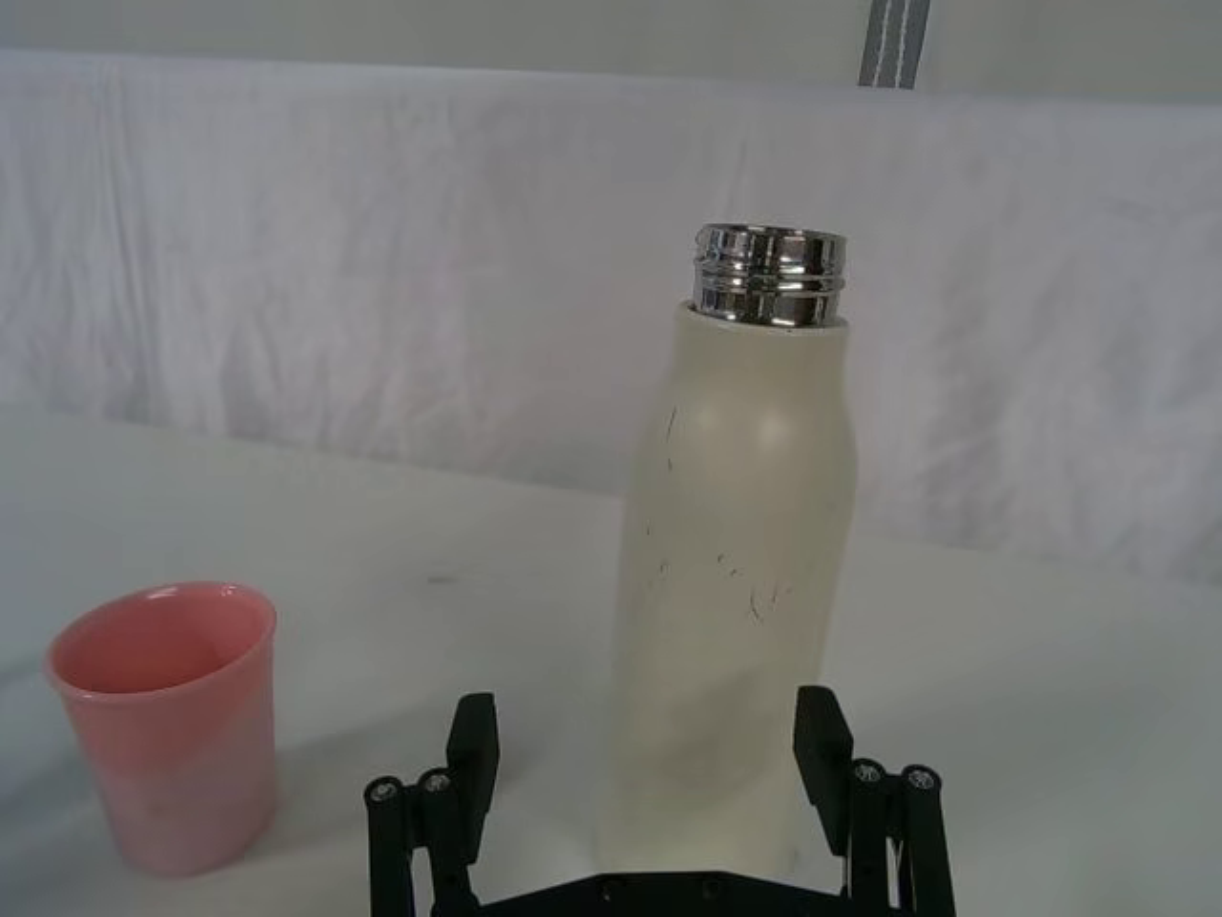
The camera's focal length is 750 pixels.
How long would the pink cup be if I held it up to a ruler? 0.099 m
